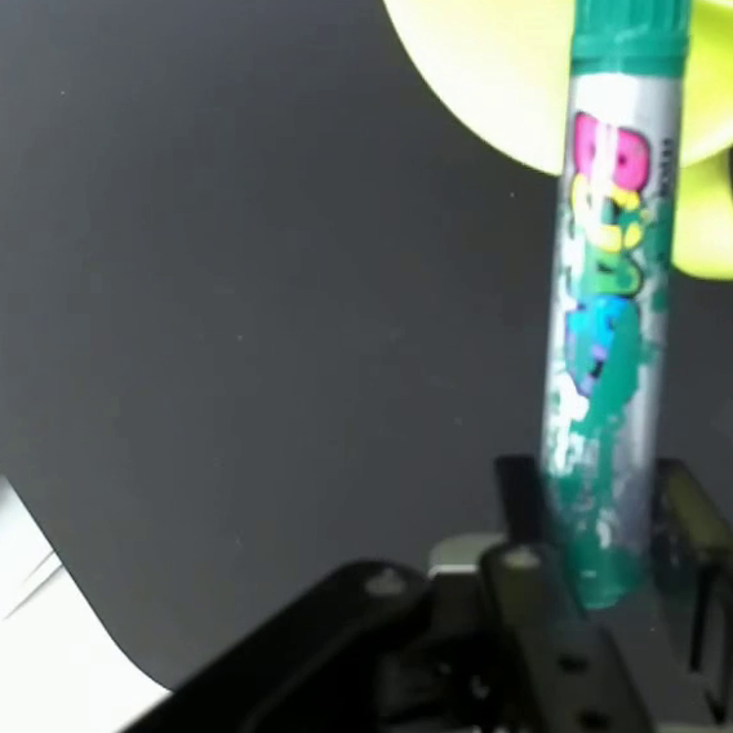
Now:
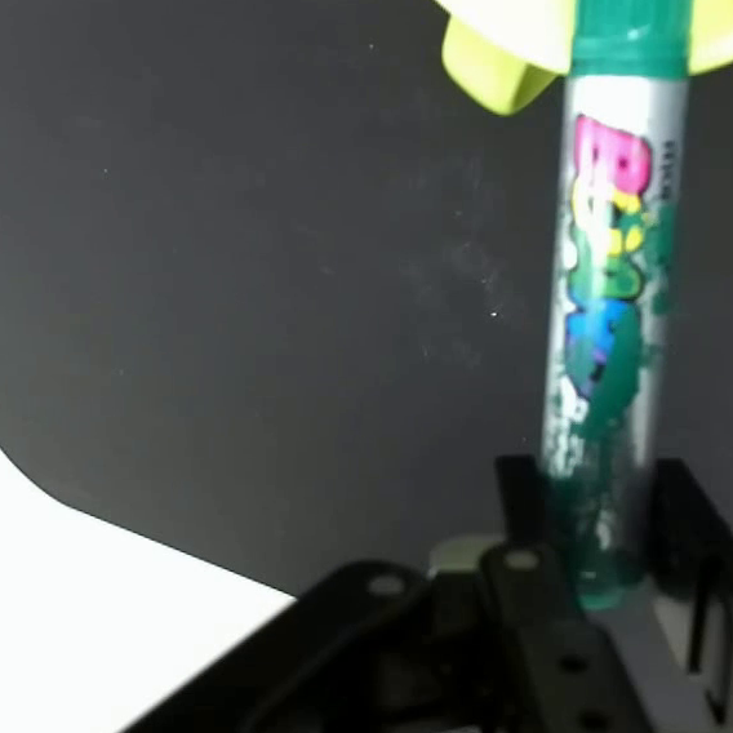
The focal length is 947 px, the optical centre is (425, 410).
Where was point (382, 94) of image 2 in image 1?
[521, 246]
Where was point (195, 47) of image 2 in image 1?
[338, 216]
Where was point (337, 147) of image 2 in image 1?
[473, 301]
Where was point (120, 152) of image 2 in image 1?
[257, 321]
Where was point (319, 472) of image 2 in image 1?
hidden
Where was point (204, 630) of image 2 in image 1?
out of view
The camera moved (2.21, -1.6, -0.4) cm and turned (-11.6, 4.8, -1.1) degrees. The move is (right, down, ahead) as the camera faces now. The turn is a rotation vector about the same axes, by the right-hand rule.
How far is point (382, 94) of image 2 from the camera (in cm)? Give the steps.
In image 1: (521, 246)
Lens distortion: small
Corrected for the turn = (521, 246) rotated by (11.6, -4.8, 1.1) degrees = (450, 41)
Parallax in x = 450 - 382 = 68 px
Pixels from centre = 450 - 425 = 25 px
Depth = (focal length · move right - pixels from centre · move ahead) / parallax = (947 · 2.21 - 25 · (-0.4)) / 68 = (2092.87 - (-10)) / 68 = 2102.87 / 68 = 30.9 cm
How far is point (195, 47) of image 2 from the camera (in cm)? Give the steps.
In image 1: (338, 216)
Lens distortion: small
Corrected for the turn = (338, 216) rotated by (11.6, -4.8, 1.1) degrees = (254, -2)
Parallax in x = 254 - 195 = 59 px
Pixels from centre = 254 - 425 = -171 px
Depth = (focal length · move right - pixels from centre · move ahead) / parallax = (947 · 2.21 - (-171) · (-0.4)) / 59 = (2092.87 - 68.4) / 59 = 2024.47 / 59 = 34.3 cm
